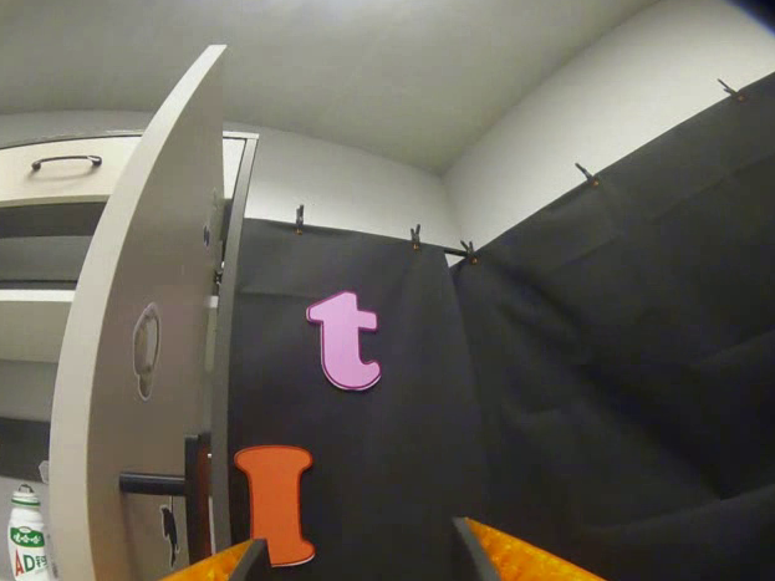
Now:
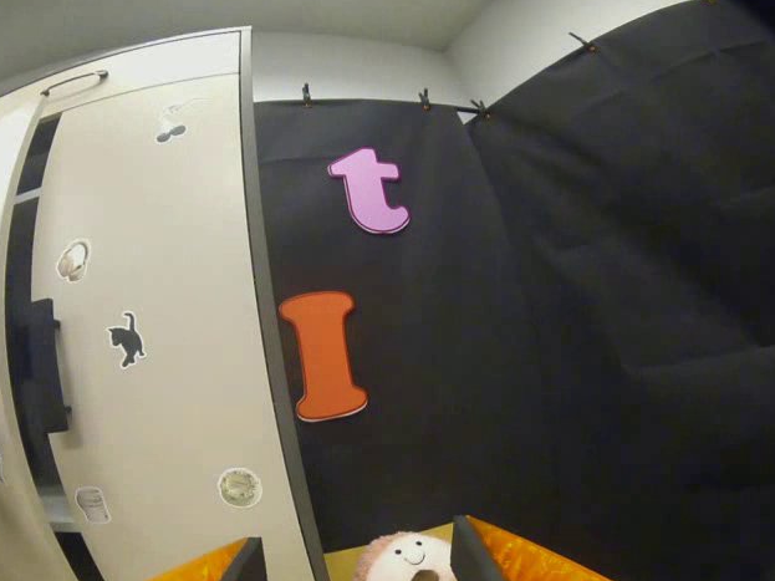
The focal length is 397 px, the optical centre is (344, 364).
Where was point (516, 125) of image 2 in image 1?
[502, 273]
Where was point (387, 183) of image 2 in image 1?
[363, 334]
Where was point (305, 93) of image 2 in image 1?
[298, 217]
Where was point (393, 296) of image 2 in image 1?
[353, 456]
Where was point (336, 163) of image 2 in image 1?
[316, 306]
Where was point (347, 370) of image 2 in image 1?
[297, 524]
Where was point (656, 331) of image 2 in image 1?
[622, 495]
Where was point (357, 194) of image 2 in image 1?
[332, 344]
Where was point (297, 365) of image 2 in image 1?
[246, 513]
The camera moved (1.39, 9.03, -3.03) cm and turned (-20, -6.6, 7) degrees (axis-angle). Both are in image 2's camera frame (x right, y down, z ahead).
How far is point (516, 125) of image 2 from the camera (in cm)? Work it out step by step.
Same point in image 1: (502, 273)
Lens distortion: too large to triangulate
Depth by eye ≈ 85.2 cm
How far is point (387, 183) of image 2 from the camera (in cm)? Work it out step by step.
Same point in image 1: (363, 334)
Lens distortion: too large to triangulate
Depth by eye ≈ 92.0 cm
